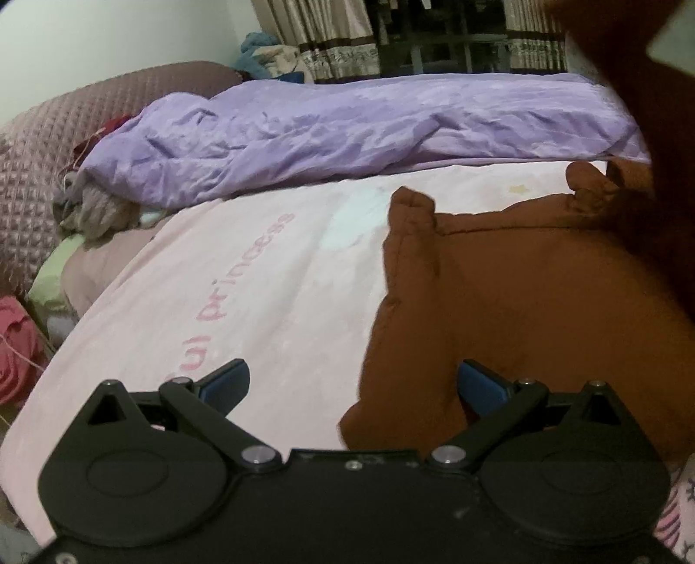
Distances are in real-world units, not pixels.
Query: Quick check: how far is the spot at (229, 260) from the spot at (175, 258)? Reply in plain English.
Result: Around 4.1 inches, point to point.
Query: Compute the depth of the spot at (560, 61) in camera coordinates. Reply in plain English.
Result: I'd estimate 63.4 inches.
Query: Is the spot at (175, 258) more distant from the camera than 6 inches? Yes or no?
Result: Yes.
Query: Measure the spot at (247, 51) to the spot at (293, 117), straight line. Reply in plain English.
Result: Estimated: 73.8 inches.
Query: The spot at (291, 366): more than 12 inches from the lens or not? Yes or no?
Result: No.
